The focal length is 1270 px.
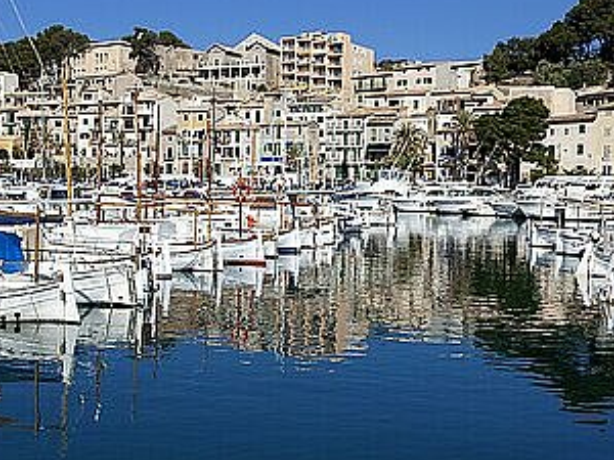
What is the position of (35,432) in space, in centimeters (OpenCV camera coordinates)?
(-430, 322, 1982)

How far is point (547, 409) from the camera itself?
2287cm

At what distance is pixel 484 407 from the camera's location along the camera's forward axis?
22.8 m

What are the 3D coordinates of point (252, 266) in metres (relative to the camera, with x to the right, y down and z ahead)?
(-2.11, 1.43, 49.23)

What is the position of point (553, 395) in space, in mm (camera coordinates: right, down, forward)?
(4661, 3146, 24287)

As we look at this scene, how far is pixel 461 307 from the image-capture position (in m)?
38.5

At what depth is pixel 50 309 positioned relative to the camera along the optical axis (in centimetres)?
3029

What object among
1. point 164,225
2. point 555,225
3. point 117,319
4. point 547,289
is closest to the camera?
point 117,319

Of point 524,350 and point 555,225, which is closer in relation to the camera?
point 524,350

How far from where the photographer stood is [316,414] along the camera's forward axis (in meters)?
21.8

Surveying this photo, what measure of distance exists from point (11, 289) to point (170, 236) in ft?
69.9

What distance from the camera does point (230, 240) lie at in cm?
4926

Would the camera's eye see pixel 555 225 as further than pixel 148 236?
Yes

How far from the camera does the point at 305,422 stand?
2106cm

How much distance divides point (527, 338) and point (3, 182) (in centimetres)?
4617

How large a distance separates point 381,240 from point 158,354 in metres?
42.8

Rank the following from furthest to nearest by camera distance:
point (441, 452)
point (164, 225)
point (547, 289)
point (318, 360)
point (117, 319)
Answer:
point (164, 225)
point (547, 289)
point (117, 319)
point (318, 360)
point (441, 452)

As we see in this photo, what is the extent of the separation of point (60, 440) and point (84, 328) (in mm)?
11731

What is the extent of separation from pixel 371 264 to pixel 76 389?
31142mm

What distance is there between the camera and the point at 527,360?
1118 inches

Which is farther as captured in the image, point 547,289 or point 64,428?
point 547,289

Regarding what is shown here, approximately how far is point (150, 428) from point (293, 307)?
1711 cm

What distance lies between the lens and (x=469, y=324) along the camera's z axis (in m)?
34.6
